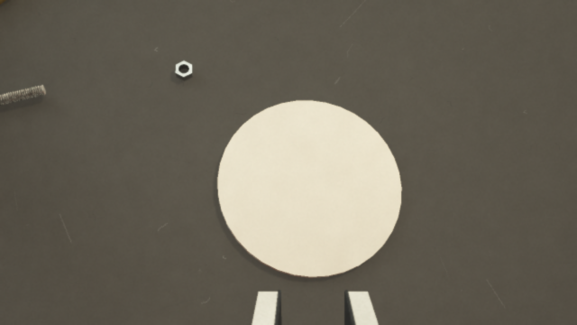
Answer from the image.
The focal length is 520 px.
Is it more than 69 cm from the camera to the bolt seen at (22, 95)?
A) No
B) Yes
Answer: A
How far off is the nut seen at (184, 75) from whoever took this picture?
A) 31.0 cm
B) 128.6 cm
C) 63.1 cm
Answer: A
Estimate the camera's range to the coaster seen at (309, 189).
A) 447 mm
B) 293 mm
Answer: B
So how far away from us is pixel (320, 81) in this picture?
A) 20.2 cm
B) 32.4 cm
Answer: B
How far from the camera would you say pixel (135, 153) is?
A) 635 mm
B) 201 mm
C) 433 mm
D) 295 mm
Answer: D
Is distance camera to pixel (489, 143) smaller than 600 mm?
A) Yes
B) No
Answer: A
